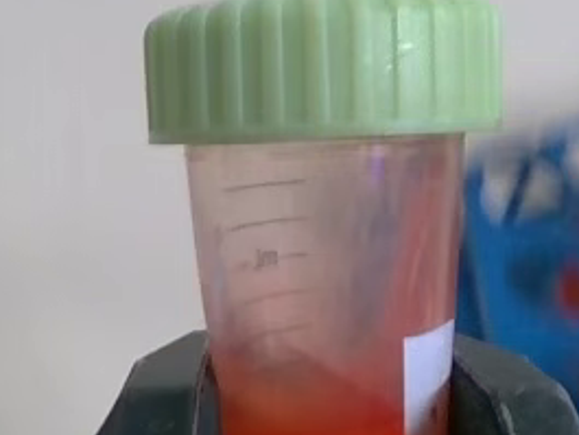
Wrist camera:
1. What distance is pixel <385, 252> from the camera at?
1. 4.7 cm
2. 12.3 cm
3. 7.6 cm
3
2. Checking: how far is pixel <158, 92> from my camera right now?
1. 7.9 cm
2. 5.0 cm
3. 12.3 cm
1
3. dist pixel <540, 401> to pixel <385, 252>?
1.9 cm
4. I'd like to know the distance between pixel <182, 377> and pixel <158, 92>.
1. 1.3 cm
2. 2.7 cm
2
